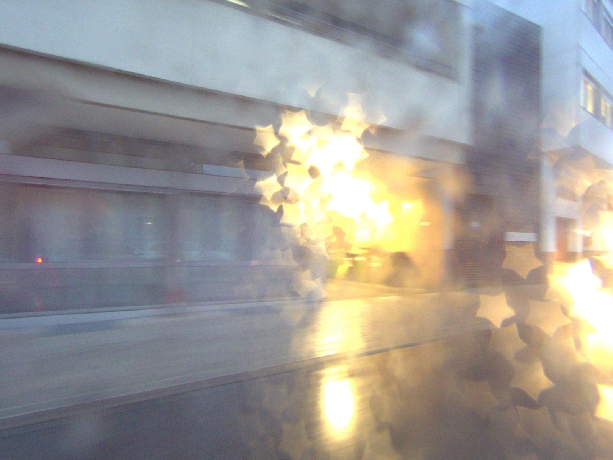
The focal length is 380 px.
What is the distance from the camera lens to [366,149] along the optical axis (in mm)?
7784

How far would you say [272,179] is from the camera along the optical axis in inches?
311

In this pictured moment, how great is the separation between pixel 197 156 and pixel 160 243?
191cm

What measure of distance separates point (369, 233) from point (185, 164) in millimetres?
7712

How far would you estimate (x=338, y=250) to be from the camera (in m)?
14.2

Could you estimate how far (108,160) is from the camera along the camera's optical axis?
6478 millimetres

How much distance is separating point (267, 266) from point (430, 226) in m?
5.43

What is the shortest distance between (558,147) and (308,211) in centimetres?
986

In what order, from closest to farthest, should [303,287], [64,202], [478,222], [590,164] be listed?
[64,202] < [303,287] < [478,222] < [590,164]

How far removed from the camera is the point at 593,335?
17762 mm

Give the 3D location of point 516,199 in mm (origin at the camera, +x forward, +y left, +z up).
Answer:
(12618, -6782, 933)

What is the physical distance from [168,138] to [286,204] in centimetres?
293

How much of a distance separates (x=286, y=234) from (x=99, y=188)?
3938 mm

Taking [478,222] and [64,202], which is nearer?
[64,202]

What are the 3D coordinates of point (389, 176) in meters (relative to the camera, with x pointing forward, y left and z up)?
(11.08, -2.38, 1.48)

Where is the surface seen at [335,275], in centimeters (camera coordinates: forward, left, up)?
(1388, -103, -160)

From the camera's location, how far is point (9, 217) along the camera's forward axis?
19.0 feet

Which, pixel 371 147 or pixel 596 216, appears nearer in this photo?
pixel 371 147

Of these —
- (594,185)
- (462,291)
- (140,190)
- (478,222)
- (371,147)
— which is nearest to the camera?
(140,190)

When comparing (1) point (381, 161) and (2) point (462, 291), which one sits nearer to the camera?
(1) point (381, 161)

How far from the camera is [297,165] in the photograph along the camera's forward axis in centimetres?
890

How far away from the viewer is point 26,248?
5856mm

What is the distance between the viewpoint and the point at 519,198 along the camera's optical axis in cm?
1268
